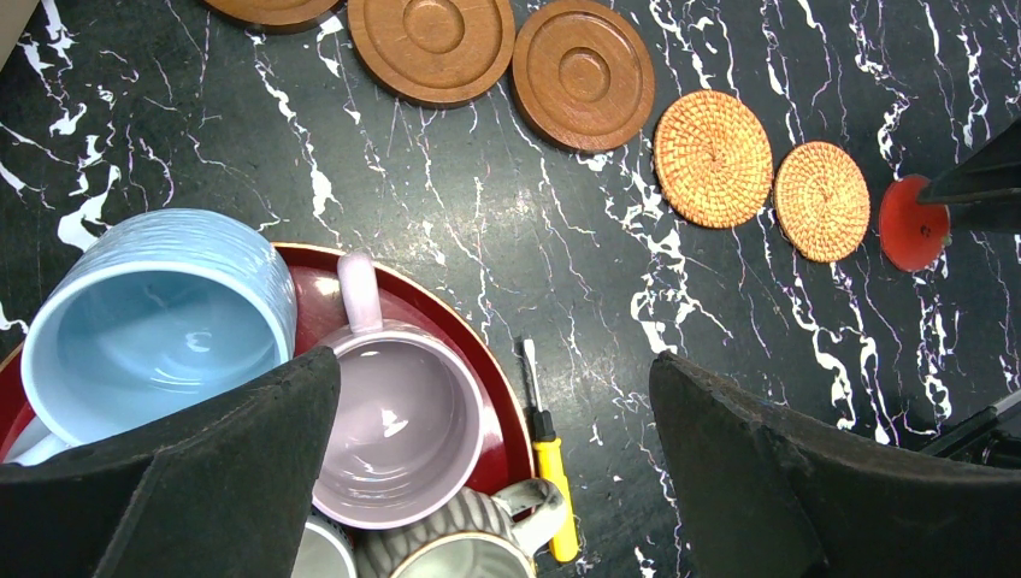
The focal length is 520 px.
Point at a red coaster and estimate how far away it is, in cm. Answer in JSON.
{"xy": [913, 223], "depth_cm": 45.9}
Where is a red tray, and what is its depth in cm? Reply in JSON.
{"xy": [505, 466], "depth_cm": 33.7}
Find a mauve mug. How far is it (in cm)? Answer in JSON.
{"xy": [406, 438], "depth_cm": 28.4}
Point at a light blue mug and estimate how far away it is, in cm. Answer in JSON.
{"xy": [164, 324], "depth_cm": 27.3}
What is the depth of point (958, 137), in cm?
48.3
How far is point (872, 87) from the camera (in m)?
0.455
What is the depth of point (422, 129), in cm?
34.0
